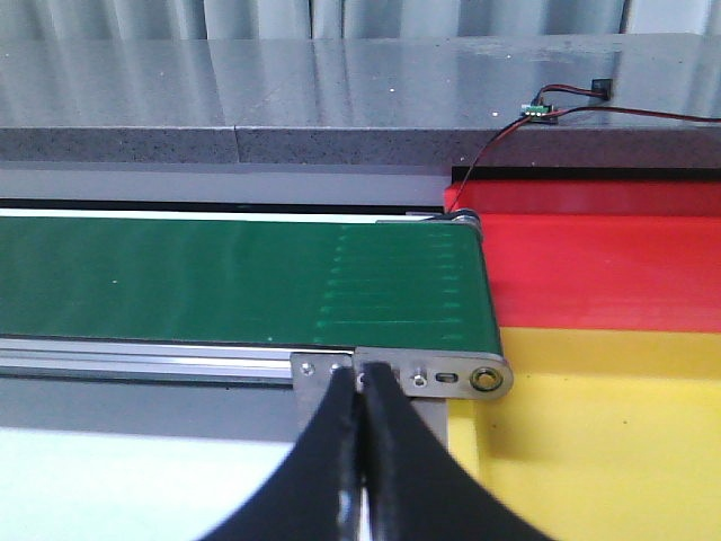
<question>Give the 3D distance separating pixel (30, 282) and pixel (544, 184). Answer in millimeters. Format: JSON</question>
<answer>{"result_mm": 455}</answer>
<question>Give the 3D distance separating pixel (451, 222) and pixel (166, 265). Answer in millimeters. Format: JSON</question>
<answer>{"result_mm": 205}</answer>
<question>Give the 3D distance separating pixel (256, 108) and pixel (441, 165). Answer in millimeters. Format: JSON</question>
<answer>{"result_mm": 223}</answer>
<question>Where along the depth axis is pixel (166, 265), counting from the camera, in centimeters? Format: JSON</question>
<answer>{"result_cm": 37.3}</answer>
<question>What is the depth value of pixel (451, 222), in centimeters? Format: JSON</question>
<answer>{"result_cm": 41.3}</answer>
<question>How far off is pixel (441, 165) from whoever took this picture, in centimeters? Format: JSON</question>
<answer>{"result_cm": 55.3}</answer>
